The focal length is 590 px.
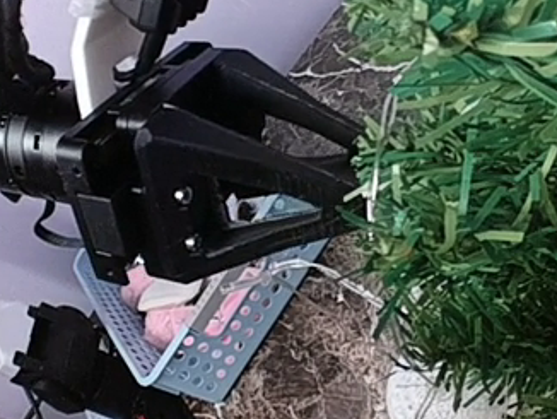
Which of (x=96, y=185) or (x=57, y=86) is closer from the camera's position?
(x=96, y=185)

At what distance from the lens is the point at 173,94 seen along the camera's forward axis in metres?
0.209

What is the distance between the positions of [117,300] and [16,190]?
408 mm

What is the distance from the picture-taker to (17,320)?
0.486m

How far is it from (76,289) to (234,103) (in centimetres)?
58.6

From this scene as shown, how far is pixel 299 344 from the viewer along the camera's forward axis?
475mm

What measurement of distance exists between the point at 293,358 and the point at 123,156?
0.312 meters

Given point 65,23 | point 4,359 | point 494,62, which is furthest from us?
point 65,23

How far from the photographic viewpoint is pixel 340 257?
0.493 metres

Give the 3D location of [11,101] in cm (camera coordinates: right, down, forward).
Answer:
(-11.6, -4.4, 23.3)

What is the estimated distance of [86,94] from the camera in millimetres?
207

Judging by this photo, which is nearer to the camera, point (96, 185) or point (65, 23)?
point (96, 185)

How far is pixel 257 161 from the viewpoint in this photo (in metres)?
0.196

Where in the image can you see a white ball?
(446, 413)

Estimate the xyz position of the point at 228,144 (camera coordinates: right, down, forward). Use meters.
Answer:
(-0.017, -0.022, 0.197)

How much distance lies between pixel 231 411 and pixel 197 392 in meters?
0.036

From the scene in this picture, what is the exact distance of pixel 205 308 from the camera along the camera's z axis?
449mm

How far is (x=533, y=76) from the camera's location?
0.082 meters
